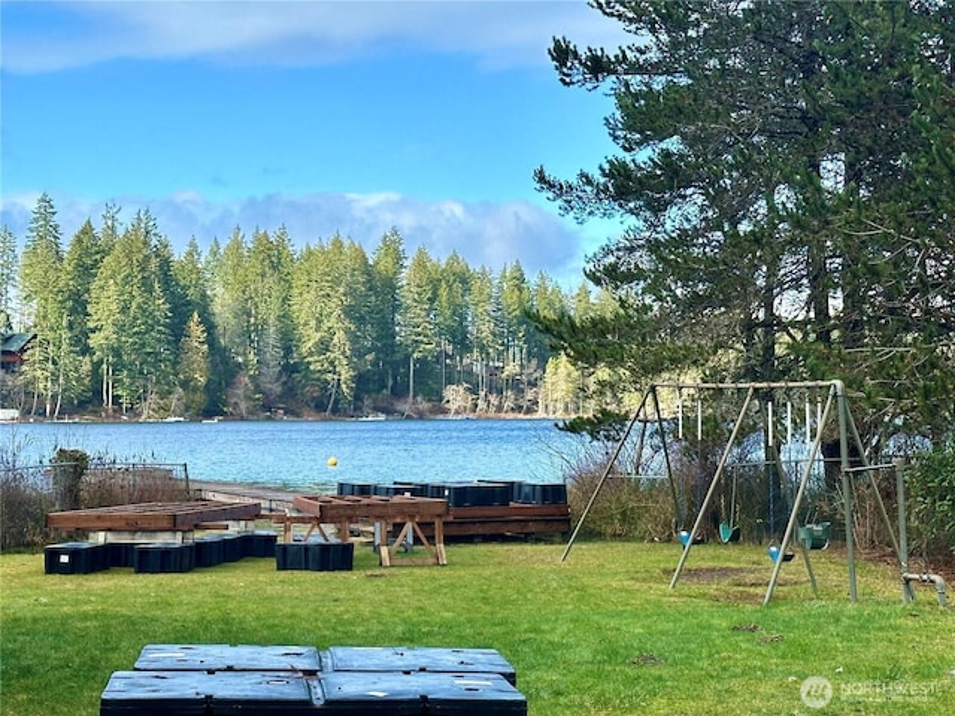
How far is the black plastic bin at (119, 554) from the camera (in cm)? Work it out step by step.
Edges: (108, 552), (134, 552)
Real size ≈ 31.0 cm
Size in pixels = 134 - 108 = 26 px
Focal length ≈ 1360 px
Distance = focal length * real size / size in pixels = 1360 * 31.0 / 26 = 1621.5 cm
